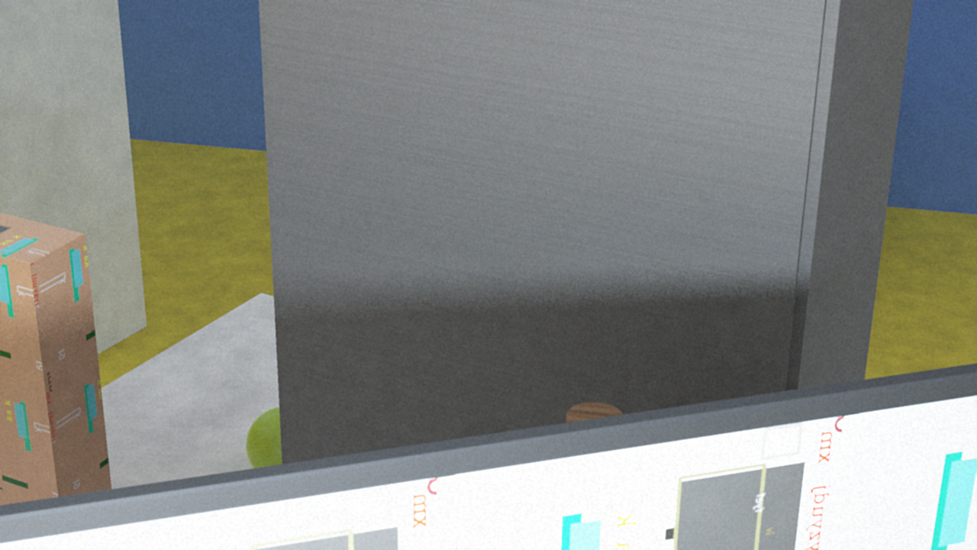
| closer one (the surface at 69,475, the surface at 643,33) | the surface at 643,33 |
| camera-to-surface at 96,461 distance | 1.097m |
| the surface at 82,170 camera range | 3.255m |
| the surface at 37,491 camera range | 1.076m |
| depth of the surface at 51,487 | 1.067m |
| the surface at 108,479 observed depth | 1.114m |
